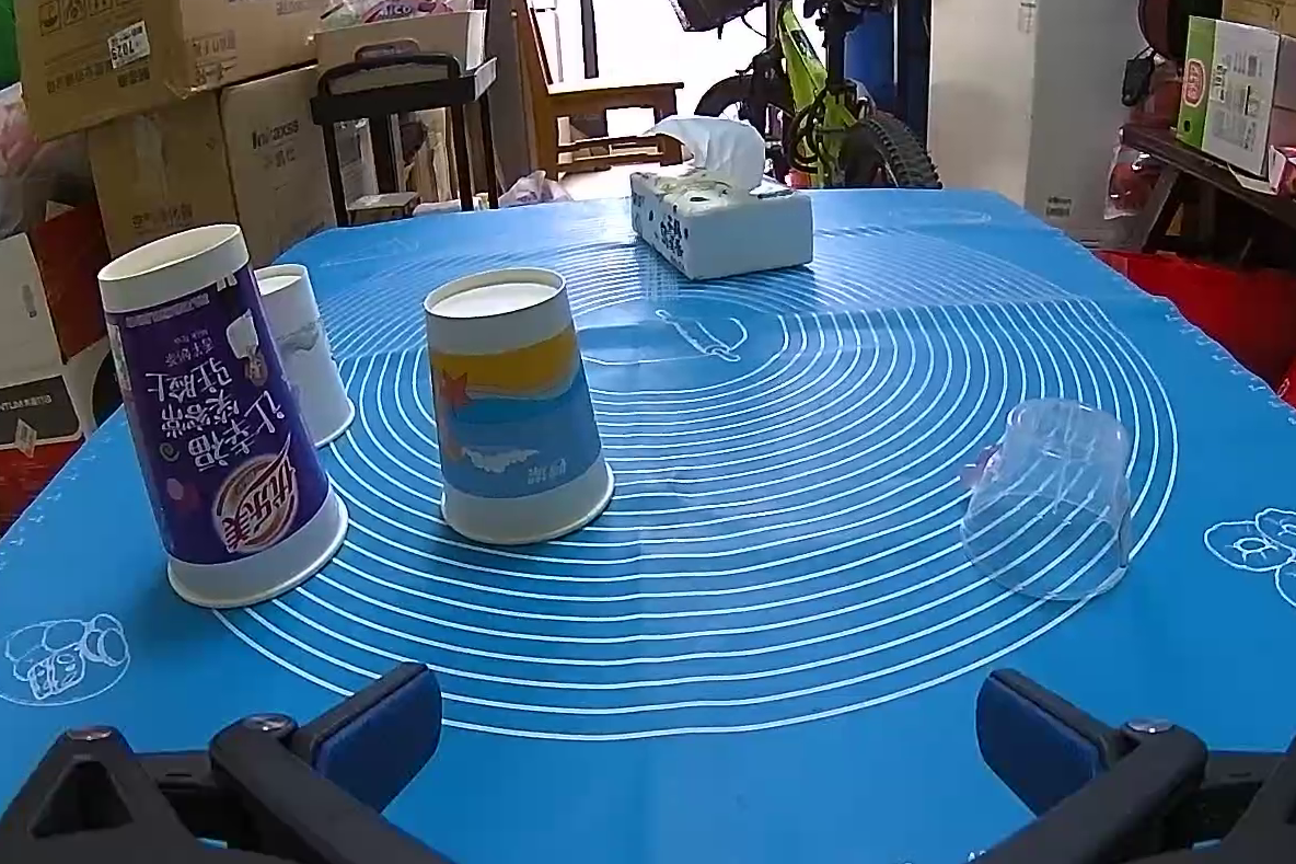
Prompt: If the white cup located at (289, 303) were slid sideways to the nearer side edge of the photo, which edge would it reach, left or right?
Response: Left

Prompt: If this photo were mirrored side-to-side, on which side of centre would the white cup be: left or right?
Response: Right

